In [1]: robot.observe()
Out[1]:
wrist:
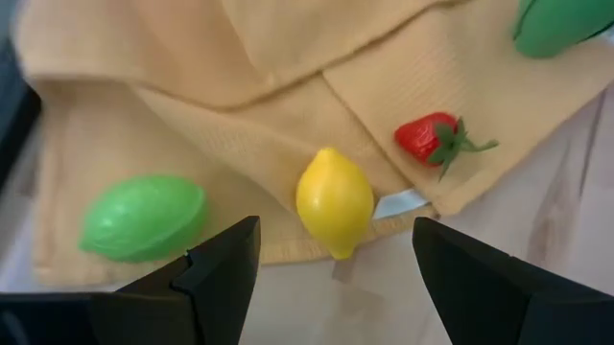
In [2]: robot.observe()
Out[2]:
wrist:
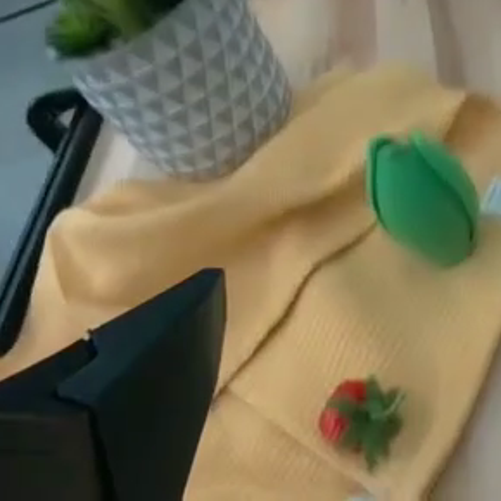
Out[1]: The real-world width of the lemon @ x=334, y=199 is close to 2 in.
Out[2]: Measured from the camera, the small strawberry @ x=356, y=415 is 10 in away.
